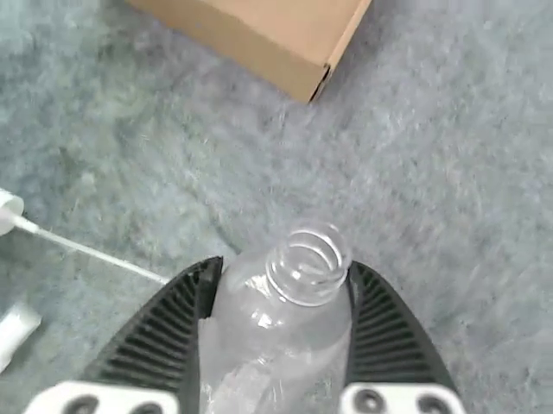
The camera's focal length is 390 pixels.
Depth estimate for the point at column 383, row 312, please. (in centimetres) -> Approximately 10.5cm.
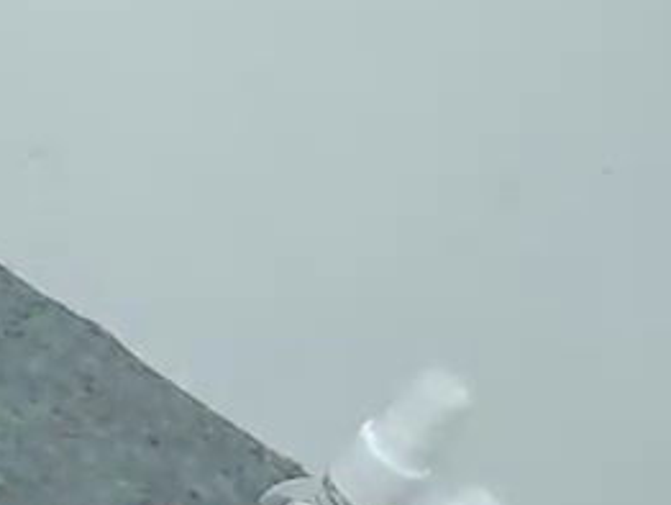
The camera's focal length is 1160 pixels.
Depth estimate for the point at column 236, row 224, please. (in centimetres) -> Approximately 55.8cm.
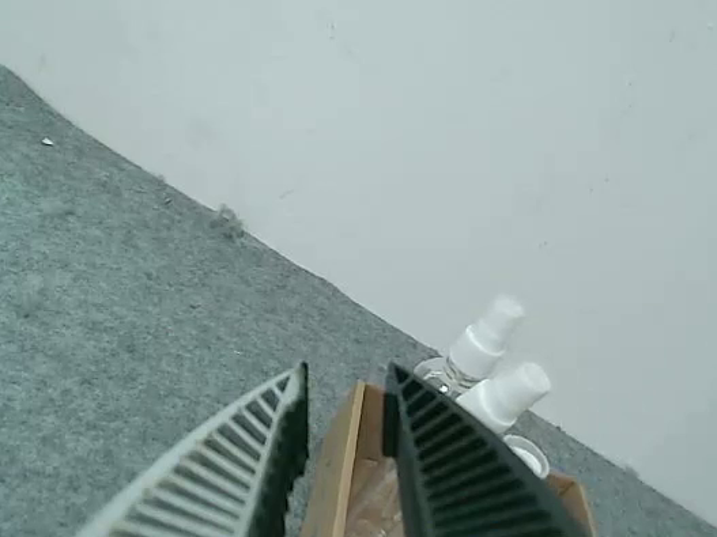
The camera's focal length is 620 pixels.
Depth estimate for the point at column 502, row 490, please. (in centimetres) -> Approximately 9.3cm.
